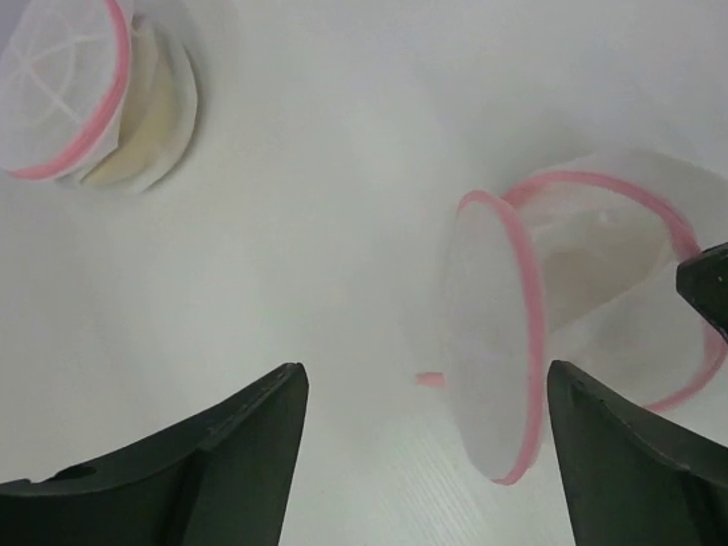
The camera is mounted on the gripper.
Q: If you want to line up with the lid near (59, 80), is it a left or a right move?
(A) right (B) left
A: B
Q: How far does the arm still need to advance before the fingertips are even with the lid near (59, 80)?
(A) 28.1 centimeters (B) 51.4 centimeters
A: A
